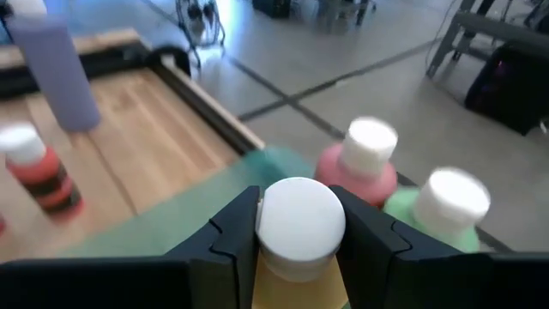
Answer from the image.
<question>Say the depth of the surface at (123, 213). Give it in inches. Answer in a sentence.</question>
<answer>The surface at (123, 213) appears at a camera distance of 11.3 in.</answer>
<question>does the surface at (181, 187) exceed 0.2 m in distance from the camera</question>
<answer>yes</answer>
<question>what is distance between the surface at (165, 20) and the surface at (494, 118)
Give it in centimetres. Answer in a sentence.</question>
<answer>A straight line from the surface at (165, 20) to the surface at (494, 118) would be 300.8 cm long.</answer>
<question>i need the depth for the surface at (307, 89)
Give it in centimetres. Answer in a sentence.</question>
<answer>The surface at (307, 89) sits 215.0 cm from the camera.</answer>
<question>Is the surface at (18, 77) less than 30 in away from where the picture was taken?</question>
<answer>yes</answer>
